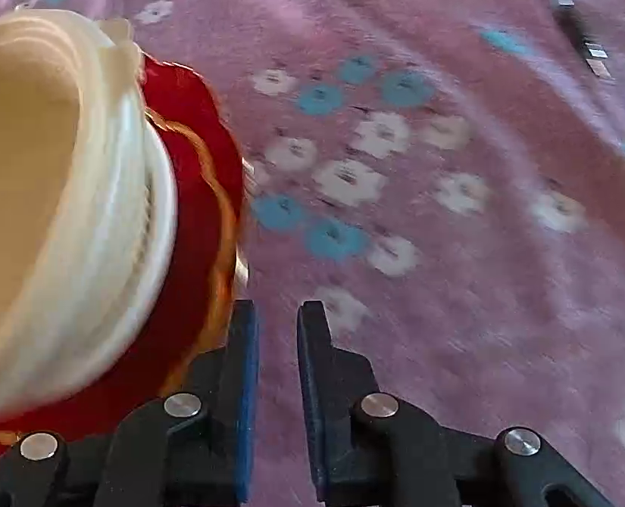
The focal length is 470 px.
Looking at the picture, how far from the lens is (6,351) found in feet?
0.308

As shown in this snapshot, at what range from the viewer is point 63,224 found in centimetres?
9.9

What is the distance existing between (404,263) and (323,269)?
33 millimetres

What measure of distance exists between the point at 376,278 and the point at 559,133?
107 mm

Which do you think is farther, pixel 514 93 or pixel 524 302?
pixel 514 93

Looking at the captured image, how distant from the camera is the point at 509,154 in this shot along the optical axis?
189 millimetres

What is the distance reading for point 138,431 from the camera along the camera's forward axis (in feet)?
0.233

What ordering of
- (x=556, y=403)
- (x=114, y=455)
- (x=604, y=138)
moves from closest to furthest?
(x=114, y=455) → (x=556, y=403) → (x=604, y=138)

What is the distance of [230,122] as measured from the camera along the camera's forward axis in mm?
222

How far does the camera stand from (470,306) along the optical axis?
0.173 metres

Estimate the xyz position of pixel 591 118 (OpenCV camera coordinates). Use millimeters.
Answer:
(132, -58, 182)

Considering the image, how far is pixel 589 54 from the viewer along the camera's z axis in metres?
0.195

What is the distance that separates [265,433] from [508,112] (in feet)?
0.564

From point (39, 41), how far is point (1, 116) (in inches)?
1.81

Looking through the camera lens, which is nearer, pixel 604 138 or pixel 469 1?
pixel 604 138

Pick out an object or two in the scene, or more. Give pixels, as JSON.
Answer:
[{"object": "plates", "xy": [201, 216]}]

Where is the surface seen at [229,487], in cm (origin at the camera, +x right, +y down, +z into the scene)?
(-1.2, 3.8, 6.7)

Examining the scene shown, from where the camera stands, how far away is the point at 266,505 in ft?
0.515
